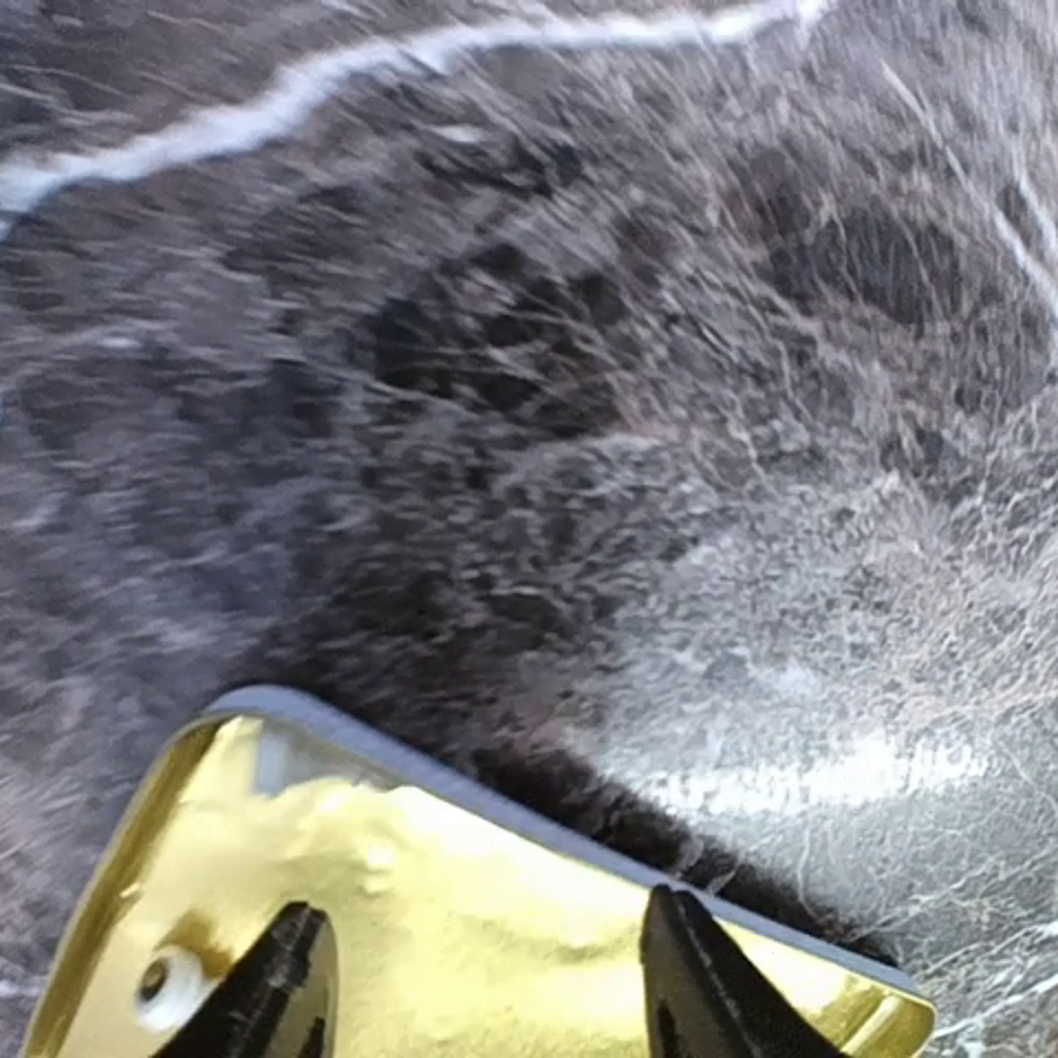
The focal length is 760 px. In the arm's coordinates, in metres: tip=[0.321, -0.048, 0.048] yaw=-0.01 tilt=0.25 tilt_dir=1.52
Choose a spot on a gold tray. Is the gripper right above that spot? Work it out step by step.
Gold tray: pixel (483, 935)
Spot straight below the gripper: (487, 823)
Offset right in the picture ≈ -0.001 m
Offset up in the picture ≈ -0.027 m
Picture right, in the arm's axes = (cos(yaw), sin(yaw)) = (cos(-0.01), sin(-0.01)) = (1.000, -0.010)
Picture up, in the arm's axes = (-sin(yaw), cos(yaw)) = (0.010, 1.000)
Move = offset right · picture right + offset up · picture up = -0.001 · (1.000, -0.010) + (-0.027) · (0.010, 1.000) = (-0.001, -0.027) m
New position = tip + move = (0.321, -0.048) + (-0.001, -0.027) = (0.320, -0.075) m
Length of the move = √((-0.001)² + (-0.027)²) = 0.027 m
Lined up (within 0.02 m)? 0.027 ≥ 0.02, so no
